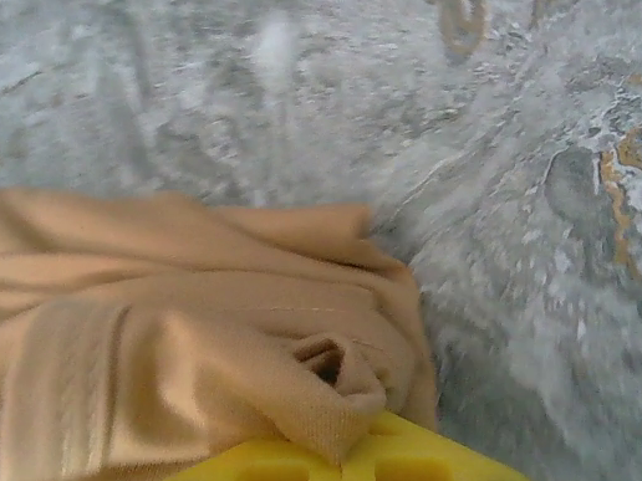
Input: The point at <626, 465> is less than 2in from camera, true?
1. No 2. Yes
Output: 1.
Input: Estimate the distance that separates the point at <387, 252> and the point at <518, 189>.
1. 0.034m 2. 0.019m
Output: 1.
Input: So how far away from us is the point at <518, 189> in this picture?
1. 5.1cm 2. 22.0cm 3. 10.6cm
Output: 3.
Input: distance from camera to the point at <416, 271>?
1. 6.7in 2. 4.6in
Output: 2.
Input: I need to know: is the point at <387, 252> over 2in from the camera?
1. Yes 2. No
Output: 1.
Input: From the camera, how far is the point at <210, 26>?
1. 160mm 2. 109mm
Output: 1.
